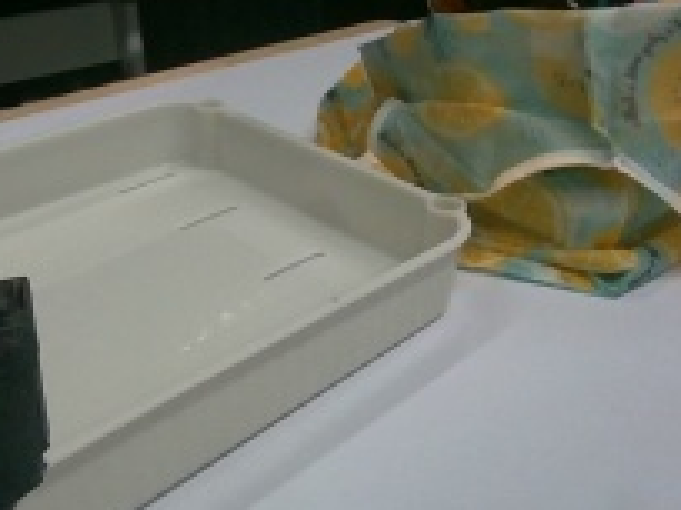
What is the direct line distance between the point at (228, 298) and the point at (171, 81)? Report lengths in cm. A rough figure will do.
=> Best guess: 30 centimetres.
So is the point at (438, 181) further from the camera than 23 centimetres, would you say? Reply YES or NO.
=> YES
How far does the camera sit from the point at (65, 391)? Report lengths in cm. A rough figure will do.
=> Roughly 26 centimetres from the viewpoint.
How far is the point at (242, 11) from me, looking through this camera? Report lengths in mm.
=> It's roughly 2098 millimetres from the lens.
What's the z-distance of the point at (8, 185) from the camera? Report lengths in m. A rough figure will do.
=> 0.35 metres.
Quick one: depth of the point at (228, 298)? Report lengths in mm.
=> It's about 309 millimetres away.
